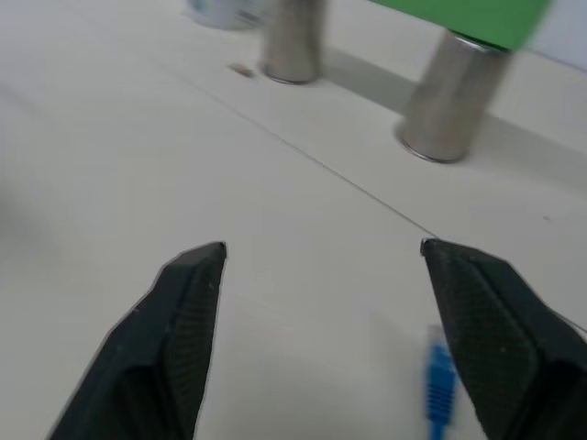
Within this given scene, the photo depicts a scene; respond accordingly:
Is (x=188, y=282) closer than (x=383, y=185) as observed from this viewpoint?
Yes

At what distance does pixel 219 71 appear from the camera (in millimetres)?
349

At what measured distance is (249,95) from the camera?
1.067 feet

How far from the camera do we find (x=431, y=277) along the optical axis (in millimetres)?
97

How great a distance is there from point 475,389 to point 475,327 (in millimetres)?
13

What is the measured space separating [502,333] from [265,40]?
336 mm

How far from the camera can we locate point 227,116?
0.30 m

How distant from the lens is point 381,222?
0.773 feet

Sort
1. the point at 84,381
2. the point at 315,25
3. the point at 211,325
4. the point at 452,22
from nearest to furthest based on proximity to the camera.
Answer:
the point at 84,381
the point at 211,325
the point at 452,22
the point at 315,25

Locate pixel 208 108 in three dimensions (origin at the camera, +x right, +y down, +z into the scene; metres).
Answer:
(-0.067, -0.093, 0.302)

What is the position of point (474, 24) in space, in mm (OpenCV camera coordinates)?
(121, -128, 233)

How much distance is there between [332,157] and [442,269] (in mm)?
199

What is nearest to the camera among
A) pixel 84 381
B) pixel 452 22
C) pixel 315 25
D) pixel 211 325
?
pixel 84 381

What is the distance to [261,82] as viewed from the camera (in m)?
0.34

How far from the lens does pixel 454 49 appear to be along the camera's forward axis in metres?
0.25

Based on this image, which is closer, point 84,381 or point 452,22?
point 84,381

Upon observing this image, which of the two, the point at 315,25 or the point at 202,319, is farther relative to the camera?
the point at 315,25

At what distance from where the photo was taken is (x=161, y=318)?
2.51 inches

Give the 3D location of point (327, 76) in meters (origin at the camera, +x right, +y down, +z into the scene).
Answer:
(0.040, -0.146, 0.369)

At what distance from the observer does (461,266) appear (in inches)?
3.16

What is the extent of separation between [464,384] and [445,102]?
9.09 inches

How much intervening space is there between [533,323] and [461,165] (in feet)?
0.85
